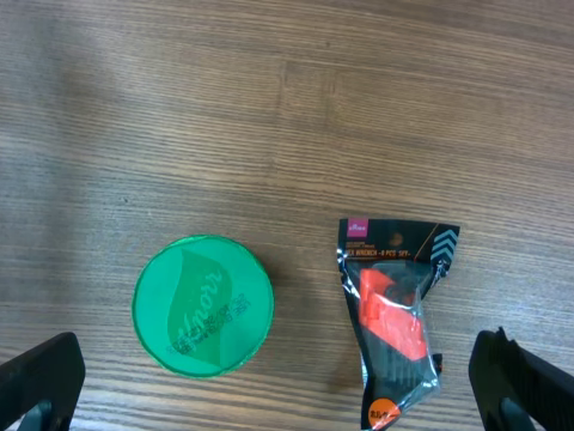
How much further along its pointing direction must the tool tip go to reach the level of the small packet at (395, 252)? Around 0.160 m to go.
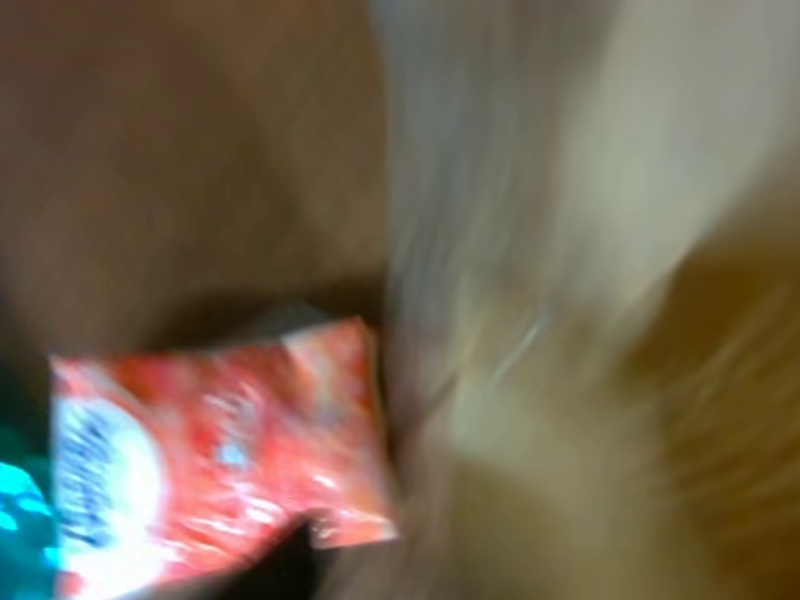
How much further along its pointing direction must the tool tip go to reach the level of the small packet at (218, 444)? Around 0.043 m to go.
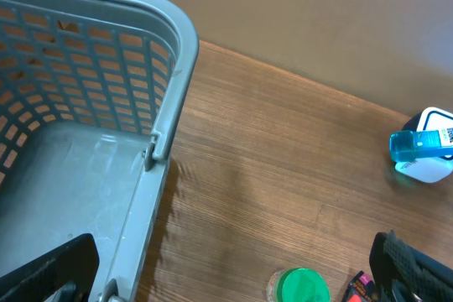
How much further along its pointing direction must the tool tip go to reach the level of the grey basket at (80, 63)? Around 0.278 m to go.
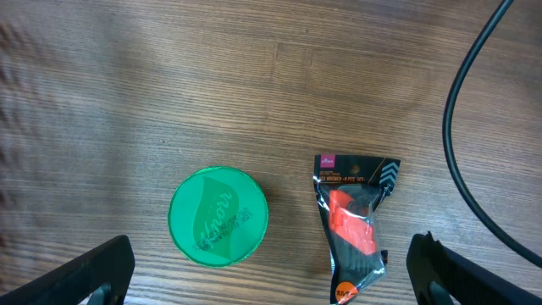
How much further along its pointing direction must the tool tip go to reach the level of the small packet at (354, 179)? Around 0.159 m to go.
